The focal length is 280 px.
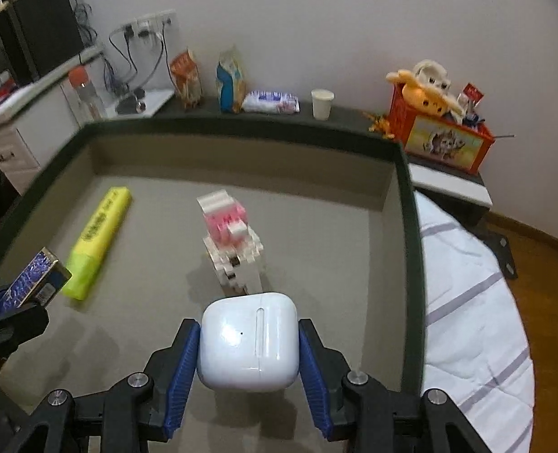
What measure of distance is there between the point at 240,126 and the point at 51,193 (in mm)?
173

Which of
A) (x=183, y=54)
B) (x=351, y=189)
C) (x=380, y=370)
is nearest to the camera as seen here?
(x=380, y=370)

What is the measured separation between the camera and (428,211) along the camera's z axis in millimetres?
217

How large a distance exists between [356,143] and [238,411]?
187 millimetres

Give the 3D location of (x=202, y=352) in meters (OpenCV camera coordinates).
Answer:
(-0.029, 0.049, 0.097)

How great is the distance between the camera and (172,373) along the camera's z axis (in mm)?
73

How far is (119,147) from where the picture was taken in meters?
0.224

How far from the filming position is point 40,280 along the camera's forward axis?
0.317 ft

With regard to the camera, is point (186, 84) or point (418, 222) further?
point (186, 84)

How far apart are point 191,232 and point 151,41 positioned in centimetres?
102.2

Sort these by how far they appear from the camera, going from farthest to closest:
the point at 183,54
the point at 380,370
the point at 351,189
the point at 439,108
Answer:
the point at 183,54 > the point at 439,108 > the point at 351,189 > the point at 380,370

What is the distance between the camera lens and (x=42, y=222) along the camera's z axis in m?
0.175

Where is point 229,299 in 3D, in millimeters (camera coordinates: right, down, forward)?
(-20, 30, 112)

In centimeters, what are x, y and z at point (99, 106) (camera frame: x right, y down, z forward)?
(-63.3, -46.7, 80.1)

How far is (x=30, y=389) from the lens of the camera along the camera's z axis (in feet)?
0.353

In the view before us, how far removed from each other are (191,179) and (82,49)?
109.1cm

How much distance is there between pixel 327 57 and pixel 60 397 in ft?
3.366

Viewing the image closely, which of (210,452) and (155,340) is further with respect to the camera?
(155,340)

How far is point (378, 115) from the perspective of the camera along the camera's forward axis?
93.4 cm

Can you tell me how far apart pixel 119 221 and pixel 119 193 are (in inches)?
1.02

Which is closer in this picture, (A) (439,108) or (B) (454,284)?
(B) (454,284)

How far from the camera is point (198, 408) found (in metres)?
0.121

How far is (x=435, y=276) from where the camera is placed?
176 millimetres
